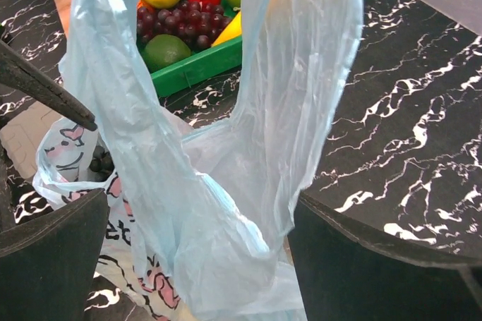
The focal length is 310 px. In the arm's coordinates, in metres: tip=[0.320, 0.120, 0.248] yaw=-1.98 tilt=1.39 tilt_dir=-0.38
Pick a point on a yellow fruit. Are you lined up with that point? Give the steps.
Yellow fruit: pixel (159, 0)
Spot straight below the gripper: (231, 269)
Error right in the image ≈ -0.082 m
Error up in the image ≈ 0.393 m
Image right, in the arm's axes = (cos(yaw), sin(yaw)) = (cos(-1.98), sin(-1.98)) = (-0.398, -0.917)
Image up, in the arm's axes = (-sin(yaw), cos(yaw)) = (0.917, -0.398)
Move = error right × image right + error up × image up = -0.082 × (-0.398, -0.917) + 0.393 × (0.917, -0.398) = (0.393, -0.081) m
New position = tip + move = (0.320, 0.120) + (0.393, -0.081) = (0.713, 0.039) m
Length of the move = √(0.393² + (-0.081)²) = 0.401 m
Lined up (within 0.02 m)? 0.401 ≥ 0.02, so no
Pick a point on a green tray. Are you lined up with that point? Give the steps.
Green tray: pixel (216, 60)
Spot straight below the gripper: (231, 269)
Error right in the image ≈ -0.001 m
Error up in the image ≈ 0.284 m
Image right, in the arm's axes = (cos(yaw), sin(yaw)) = (cos(-1.98), sin(-1.98)) = (-0.398, -0.917)
Image up, in the arm's axes = (-sin(yaw), cos(yaw)) = (0.917, -0.398)
Move = error right × image right + error up × image up = -0.001 × (-0.398, -0.917) + 0.284 × (0.917, -0.398) = (0.261, -0.112) m
New position = tip + move = (0.320, 0.120) + (0.261, -0.112) = (0.581, 0.008) m
Length of the move = √(0.261² + (-0.112)²) = 0.284 m
Lined up (within 0.02 m)? 0.284 ≥ 0.02, so no
